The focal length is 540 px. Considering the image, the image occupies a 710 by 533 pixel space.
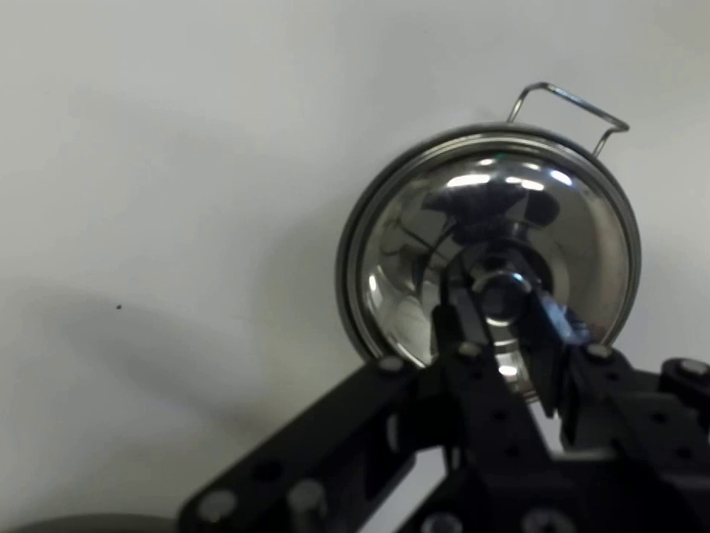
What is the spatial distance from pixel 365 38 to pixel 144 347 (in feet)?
0.499

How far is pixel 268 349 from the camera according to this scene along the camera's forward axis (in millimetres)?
232

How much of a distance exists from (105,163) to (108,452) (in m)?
0.129

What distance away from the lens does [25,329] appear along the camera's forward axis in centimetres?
23.3

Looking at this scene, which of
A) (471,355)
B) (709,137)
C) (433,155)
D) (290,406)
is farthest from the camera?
(290,406)

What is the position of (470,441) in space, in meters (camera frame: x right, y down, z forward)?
(0.020, 0.030, 0.091)

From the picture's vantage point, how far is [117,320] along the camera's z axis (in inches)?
9.08

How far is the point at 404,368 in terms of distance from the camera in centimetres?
11.9

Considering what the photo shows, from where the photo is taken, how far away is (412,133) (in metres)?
0.202

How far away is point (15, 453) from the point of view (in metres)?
0.252

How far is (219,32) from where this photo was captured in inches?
7.67

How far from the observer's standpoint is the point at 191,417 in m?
0.244

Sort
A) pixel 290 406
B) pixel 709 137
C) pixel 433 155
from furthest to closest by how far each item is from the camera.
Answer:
1. pixel 290 406
2. pixel 709 137
3. pixel 433 155

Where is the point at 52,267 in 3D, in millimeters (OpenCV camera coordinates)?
(-119, 0, 225)

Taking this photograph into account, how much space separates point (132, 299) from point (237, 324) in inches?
1.66

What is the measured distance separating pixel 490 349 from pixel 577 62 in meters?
0.123

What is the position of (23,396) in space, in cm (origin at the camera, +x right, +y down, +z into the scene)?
(-14.0, 5.5, 24.3)

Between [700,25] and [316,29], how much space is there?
5.37 inches

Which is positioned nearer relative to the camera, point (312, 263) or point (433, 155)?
point (433, 155)

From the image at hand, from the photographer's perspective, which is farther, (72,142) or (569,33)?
(72,142)

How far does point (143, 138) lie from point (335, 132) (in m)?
0.070

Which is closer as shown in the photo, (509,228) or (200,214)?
(509,228)

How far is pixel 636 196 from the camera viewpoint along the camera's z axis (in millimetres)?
204
